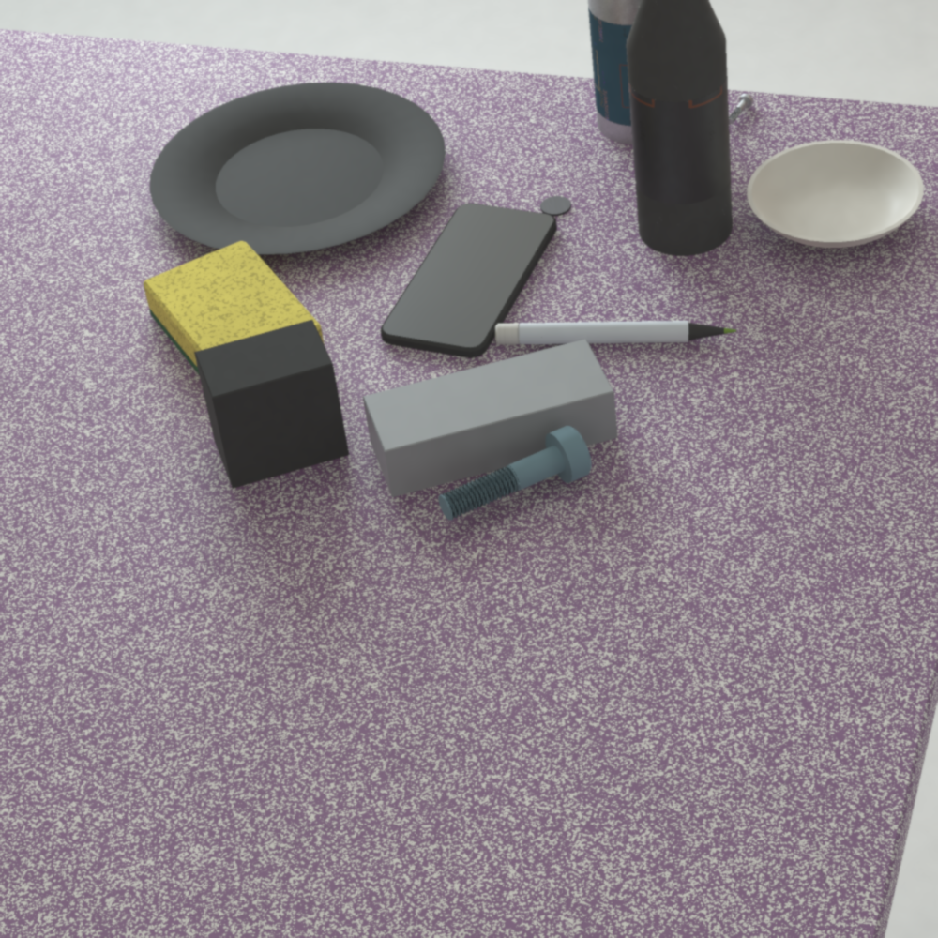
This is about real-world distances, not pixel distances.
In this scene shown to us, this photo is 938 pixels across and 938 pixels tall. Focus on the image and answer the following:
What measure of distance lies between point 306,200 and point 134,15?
83.44 inches

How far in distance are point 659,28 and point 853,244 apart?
0.605 ft

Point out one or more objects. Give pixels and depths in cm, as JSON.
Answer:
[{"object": "block", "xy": [488, 416], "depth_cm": 135.5}, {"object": "box", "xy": [272, 403], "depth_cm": 135.4}]

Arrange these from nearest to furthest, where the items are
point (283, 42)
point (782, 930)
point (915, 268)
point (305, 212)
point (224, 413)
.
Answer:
1. point (782, 930)
2. point (224, 413)
3. point (915, 268)
4. point (305, 212)
5. point (283, 42)

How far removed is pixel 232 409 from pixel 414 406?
0.341 feet

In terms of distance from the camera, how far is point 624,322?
1443 mm

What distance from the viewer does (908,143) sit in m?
1.573

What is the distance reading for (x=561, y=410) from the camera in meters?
1.358

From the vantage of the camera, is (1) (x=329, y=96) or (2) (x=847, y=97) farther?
(2) (x=847, y=97)

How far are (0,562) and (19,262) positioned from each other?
29.0 cm

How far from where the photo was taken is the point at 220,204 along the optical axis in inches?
62.72

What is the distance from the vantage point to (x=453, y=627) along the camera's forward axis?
1283 mm

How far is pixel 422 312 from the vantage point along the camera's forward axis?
4.846ft

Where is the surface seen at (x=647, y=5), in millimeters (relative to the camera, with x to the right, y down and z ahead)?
(105, -274, 1410)

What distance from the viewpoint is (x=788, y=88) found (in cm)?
328.1

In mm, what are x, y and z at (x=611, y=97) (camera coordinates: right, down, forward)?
(94, -247, 1587)

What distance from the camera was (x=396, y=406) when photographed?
1369 mm

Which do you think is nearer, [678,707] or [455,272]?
[678,707]
